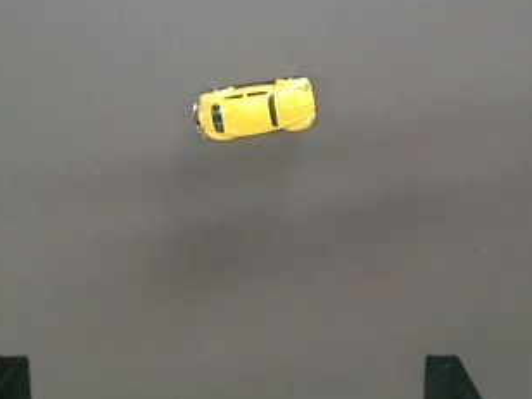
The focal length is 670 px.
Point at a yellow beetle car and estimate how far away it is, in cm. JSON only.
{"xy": [234, 113], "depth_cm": 59.1}
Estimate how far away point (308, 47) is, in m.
0.610
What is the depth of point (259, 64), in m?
0.614
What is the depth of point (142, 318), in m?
0.665
